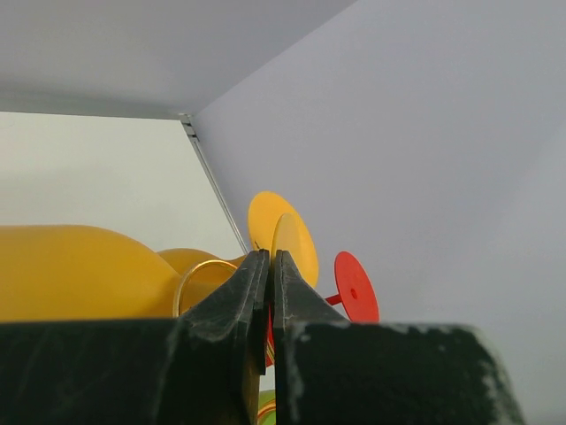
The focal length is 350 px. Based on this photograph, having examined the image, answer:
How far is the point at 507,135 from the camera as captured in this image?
62.8 cm

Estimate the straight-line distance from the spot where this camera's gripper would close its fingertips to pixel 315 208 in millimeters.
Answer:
639

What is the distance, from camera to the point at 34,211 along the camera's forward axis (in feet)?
1.43

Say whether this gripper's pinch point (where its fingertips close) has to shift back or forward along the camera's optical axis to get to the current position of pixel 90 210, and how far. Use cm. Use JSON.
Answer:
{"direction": "forward", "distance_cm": 35.2}

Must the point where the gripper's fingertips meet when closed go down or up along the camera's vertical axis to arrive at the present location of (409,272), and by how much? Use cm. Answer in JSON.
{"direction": "down", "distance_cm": 10.6}

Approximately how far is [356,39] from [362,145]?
204 mm

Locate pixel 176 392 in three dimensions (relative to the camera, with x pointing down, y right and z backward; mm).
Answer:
(18, -12, -36)

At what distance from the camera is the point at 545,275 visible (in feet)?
2.21

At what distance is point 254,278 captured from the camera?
0.10m

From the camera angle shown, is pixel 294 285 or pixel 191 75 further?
pixel 191 75

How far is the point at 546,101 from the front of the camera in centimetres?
59.7

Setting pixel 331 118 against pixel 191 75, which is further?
pixel 331 118

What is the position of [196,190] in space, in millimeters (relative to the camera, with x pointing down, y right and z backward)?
(-53, -189, -728)

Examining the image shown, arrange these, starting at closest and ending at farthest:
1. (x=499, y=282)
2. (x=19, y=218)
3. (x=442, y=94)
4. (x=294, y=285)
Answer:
(x=294, y=285) → (x=19, y=218) → (x=442, y=94) → (x=499, y=282)

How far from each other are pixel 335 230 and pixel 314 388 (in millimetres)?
758

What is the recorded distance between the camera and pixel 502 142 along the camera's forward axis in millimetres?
633

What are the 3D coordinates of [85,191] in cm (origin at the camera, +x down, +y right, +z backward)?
(-3.6, -29.6, -50.5)

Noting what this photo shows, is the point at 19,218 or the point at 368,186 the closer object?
the point at 19,218

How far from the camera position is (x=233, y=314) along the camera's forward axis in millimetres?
78

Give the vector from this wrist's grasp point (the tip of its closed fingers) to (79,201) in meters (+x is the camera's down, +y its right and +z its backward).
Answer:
(-0.037, -0.293, -0.342)

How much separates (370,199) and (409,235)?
0.11 m

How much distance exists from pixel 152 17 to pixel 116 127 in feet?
0.71

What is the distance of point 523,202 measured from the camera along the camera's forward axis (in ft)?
2.13

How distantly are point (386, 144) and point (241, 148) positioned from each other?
331mm

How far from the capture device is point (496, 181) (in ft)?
2.15

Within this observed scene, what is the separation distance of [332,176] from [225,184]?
0.27 metres

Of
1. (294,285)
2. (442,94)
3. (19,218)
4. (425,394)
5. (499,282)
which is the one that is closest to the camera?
(425,394)
